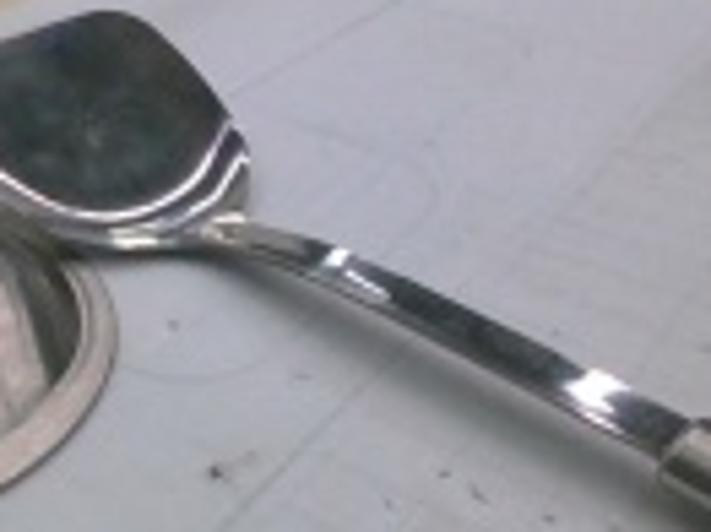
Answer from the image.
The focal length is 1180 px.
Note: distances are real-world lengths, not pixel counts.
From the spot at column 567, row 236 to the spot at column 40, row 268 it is 16.4 cm.
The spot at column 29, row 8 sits 52.3 cm from the camera.
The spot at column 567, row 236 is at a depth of 38.1 cm.
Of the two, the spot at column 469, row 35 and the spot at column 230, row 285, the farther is the spot at column 469, row 35.
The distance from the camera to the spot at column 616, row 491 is 27.8 cm.
